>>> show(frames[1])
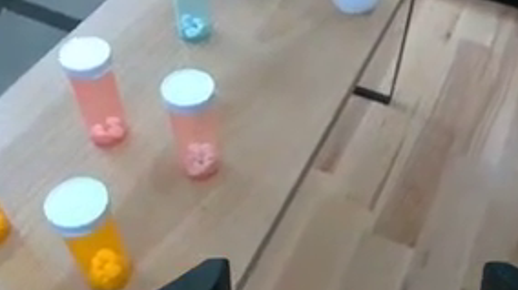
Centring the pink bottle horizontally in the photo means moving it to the right.
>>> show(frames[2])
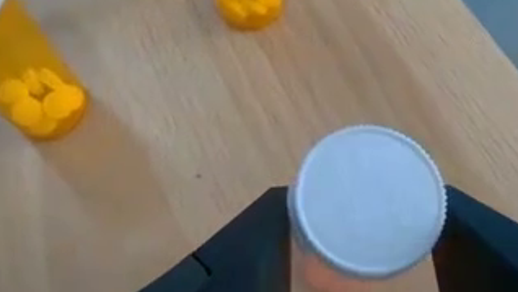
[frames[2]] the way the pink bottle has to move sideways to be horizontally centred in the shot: left.
